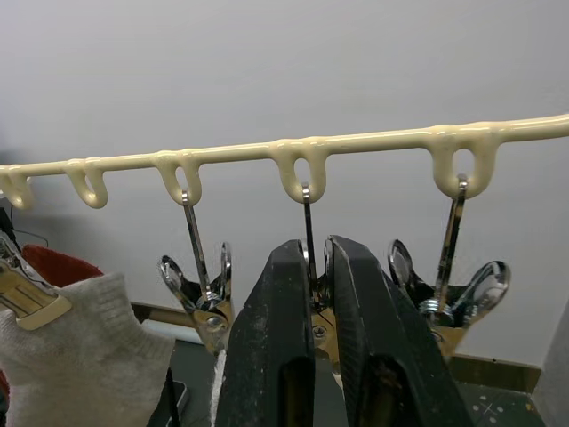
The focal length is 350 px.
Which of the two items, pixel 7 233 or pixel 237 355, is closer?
pixel 237 355

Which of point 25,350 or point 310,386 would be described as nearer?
point 310,386

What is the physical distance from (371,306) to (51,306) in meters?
0.189

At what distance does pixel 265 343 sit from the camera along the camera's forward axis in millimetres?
62

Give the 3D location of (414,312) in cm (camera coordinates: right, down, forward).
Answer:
(2.7, 2.1, 7.2)

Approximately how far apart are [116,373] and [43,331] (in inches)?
2.19

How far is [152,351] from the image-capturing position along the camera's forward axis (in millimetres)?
242

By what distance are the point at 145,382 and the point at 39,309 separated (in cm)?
9.3

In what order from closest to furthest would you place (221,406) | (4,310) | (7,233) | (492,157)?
(221,406) < (492,157) < (4,310) < (7,233)

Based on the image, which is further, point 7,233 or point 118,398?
point 7,233

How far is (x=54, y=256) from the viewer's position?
0.730 feet

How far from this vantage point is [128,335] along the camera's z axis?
8.83 inches

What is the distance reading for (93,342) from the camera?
21.0cm

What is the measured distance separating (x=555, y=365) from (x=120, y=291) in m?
1.022

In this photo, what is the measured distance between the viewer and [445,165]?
11.3 centimetres

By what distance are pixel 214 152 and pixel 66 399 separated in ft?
0.629

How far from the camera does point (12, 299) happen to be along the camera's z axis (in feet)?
0.576

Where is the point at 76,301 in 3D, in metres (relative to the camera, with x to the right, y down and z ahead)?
(-0.118, 0.050, 0.194)

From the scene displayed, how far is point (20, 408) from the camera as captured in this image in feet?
0.661

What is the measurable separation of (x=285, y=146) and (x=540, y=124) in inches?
3.19

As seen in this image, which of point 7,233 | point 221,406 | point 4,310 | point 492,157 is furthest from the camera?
point 7,233

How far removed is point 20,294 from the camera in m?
0.176

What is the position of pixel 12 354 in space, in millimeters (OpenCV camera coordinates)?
(-150, 79, 189)
